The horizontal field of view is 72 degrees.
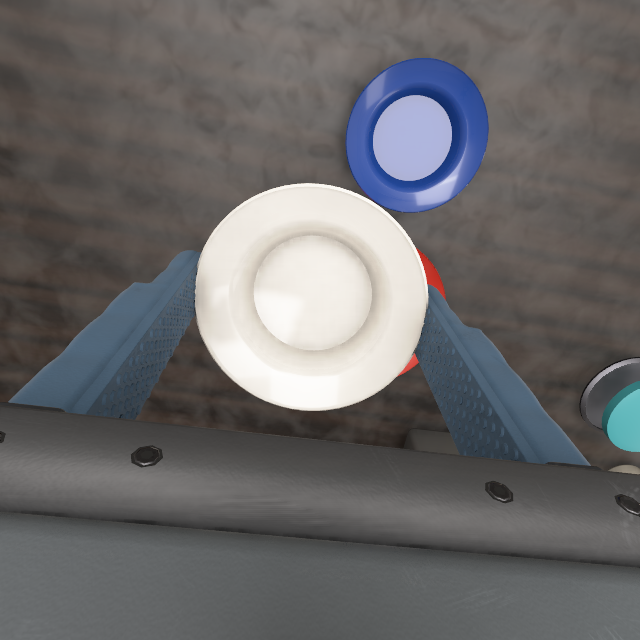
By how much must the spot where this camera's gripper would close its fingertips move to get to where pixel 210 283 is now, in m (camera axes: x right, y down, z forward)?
(-0.041, -0.002, -0.020)

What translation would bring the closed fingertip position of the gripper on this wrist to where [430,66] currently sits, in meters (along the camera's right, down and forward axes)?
(0.110, -0.227, 0.208)

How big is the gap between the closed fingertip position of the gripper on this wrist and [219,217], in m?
0.322

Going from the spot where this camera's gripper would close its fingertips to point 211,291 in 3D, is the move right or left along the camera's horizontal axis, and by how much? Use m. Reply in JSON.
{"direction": "left", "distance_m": 0.041}

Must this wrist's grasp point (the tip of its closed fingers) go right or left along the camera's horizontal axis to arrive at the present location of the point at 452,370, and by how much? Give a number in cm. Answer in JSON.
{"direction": "right", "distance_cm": 5.1}

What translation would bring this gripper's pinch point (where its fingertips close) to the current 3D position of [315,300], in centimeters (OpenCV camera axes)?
(0.3, 0.4, -0.2)

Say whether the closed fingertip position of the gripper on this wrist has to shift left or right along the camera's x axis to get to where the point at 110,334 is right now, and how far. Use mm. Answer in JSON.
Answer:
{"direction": "left", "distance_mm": 52}

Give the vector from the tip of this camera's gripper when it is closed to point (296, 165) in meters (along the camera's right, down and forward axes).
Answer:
(-0.020, -0.153, 0.265)

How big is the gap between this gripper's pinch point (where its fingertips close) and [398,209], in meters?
0.296

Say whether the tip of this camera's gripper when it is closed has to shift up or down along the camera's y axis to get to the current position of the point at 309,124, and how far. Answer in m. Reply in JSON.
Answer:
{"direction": "up", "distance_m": 0.190}

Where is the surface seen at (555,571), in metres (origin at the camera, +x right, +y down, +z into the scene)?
(0.033, 0.035, 0.061)

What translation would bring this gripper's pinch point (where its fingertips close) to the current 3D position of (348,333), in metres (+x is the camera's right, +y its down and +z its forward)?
(0.019, 0.020, 0.002)

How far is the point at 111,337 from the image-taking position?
119 mm

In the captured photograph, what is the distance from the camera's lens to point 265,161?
1.544ft

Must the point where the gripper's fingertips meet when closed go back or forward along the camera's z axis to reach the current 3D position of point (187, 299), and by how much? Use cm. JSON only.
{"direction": "back", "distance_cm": 3.3}

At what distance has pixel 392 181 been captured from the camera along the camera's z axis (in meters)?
0.471

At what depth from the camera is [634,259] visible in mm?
528

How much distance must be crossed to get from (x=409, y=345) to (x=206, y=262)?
0.306 ft

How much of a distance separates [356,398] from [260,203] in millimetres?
94

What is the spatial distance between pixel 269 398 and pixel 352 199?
0.095 metres
